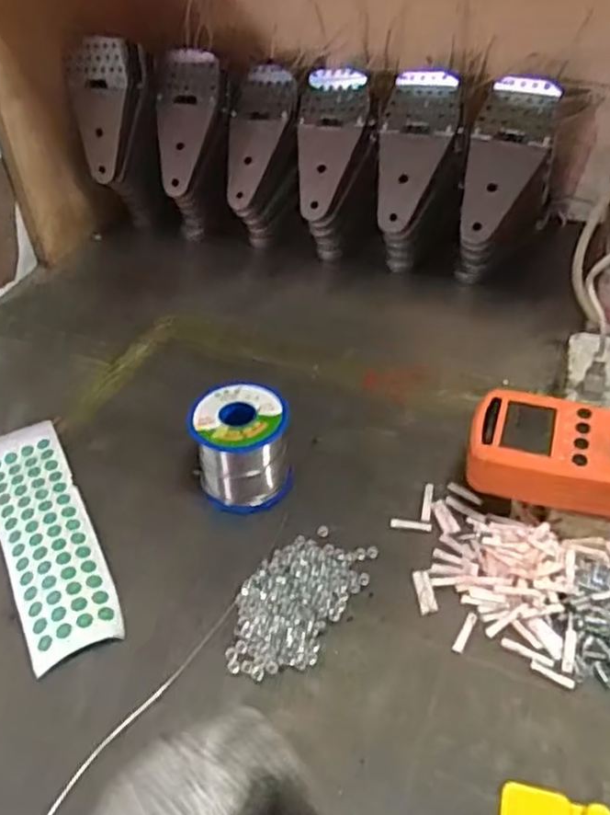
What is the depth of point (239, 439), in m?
0.46
